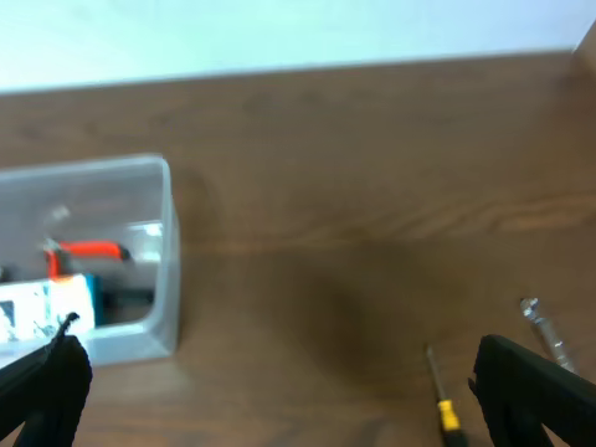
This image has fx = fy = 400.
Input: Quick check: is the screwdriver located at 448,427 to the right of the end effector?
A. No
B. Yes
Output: B.
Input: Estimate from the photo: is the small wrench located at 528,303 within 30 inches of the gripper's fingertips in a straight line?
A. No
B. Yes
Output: B.
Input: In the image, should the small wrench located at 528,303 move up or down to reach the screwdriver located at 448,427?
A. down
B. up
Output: A.
